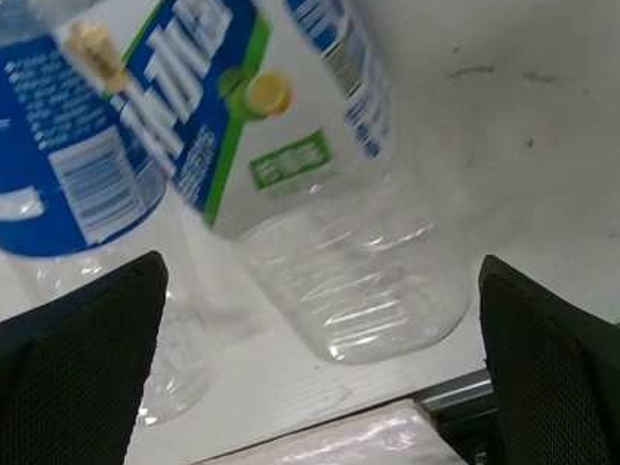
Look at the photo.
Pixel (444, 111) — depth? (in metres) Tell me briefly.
Pixel (444, 111) has a depth from the camera of 0.201 m.
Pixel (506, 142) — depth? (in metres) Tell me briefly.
The picture puts pixel (506, 142) at a depth of 0.205 m.
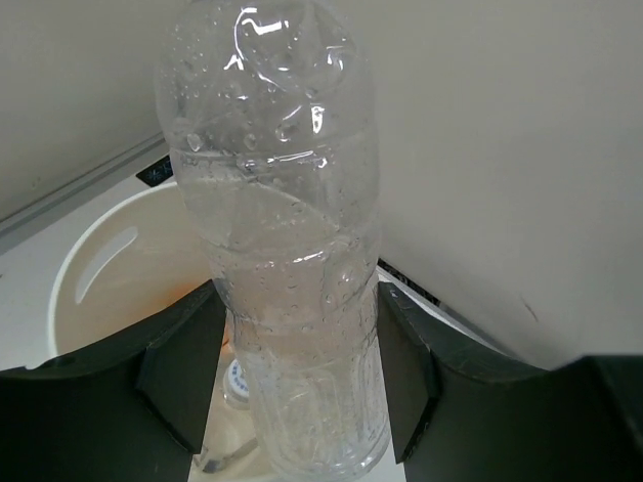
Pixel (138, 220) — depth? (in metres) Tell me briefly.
Pixel (138, 220) has a depth from the camera of 0.256 m.
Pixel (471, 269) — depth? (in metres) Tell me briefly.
The picture puts pixel (471, 269) at a depth of 0.614 m.
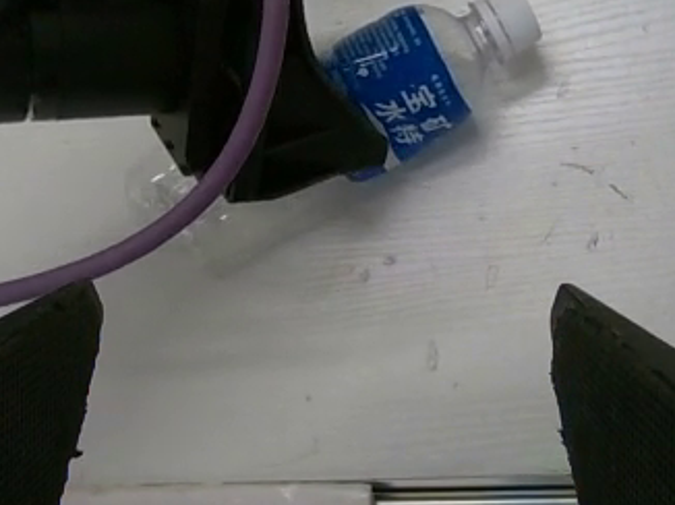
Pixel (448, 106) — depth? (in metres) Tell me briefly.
Pixel (448, 106) has a depth from the camera of 0.367 m.
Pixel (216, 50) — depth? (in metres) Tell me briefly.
The picture puts pixel (216, 50) at a depth of 0.302 m.
